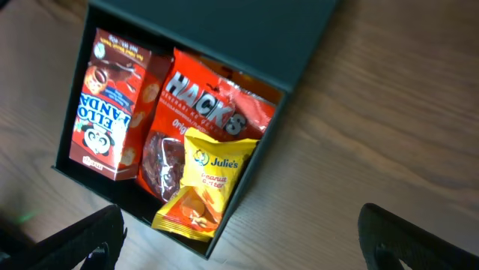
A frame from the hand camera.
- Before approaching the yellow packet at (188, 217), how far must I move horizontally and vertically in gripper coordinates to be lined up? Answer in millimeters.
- The gripper should go 46mm to the left and 95mm down.
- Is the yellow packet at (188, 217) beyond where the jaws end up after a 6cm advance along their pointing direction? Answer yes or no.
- yes
